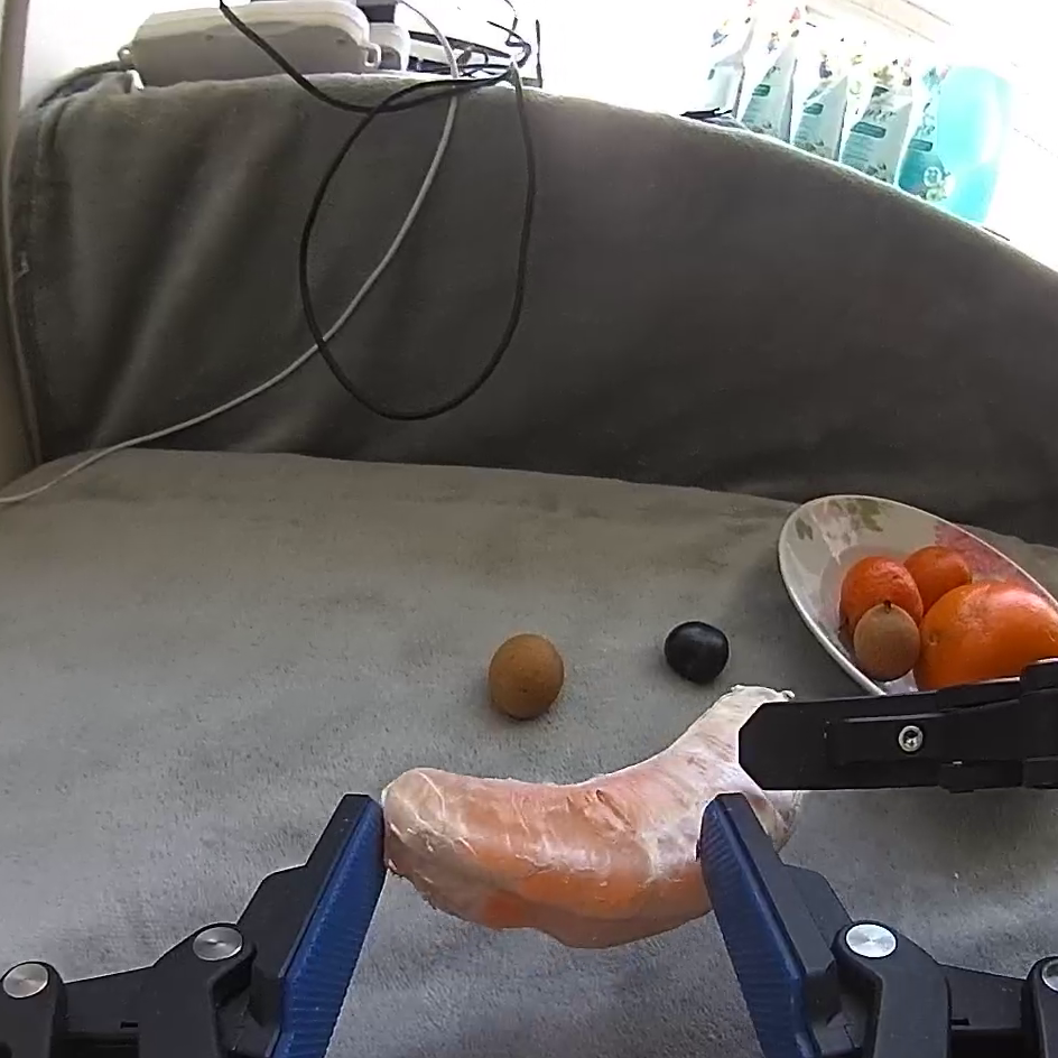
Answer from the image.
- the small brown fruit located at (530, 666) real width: 24 mm
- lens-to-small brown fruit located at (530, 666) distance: 221 mm
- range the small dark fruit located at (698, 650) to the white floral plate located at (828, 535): 113 mm
